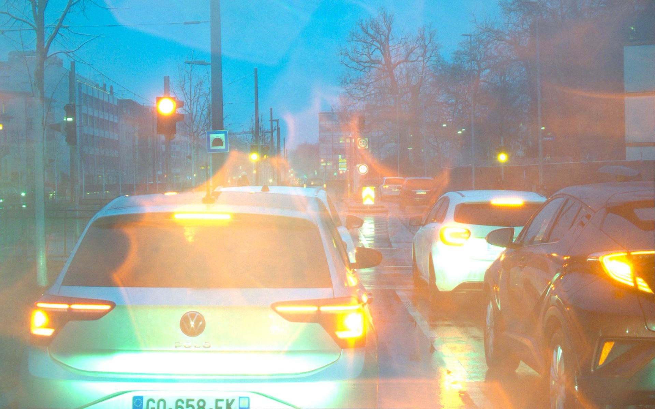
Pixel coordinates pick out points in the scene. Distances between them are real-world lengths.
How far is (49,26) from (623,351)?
10.1 metres

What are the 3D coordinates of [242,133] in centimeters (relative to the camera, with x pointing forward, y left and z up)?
(3179, 224, 180)

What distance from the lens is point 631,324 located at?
6.06 meters

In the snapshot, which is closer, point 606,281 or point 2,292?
point 606,281

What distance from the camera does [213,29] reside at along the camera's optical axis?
31.6 metres

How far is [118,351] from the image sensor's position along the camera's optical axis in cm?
518

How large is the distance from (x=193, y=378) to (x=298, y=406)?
473mm

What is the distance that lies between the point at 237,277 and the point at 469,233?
885 cm

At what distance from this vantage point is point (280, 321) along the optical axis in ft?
16.9

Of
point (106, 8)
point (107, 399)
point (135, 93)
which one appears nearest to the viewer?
point (107, 399)

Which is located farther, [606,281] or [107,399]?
[606,281]

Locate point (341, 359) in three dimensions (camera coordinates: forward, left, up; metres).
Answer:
(5.22, -0.07, -0.71)

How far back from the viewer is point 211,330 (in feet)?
16.9

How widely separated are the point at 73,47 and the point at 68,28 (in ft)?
0.76

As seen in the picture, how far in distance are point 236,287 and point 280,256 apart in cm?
24

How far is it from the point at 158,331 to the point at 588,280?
2446mm

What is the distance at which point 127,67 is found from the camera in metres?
31.3

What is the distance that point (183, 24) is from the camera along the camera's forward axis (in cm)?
3136

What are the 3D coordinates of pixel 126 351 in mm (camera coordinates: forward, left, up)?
(5170, 878, -666)

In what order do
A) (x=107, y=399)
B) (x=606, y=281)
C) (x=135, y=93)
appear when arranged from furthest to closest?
(x=135, y=93) → (x=606, y=281) → (x=107, y=399)

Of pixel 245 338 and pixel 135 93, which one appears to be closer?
pixel 245 338

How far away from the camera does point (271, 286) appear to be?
518 cm

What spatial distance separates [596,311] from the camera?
6.26 m
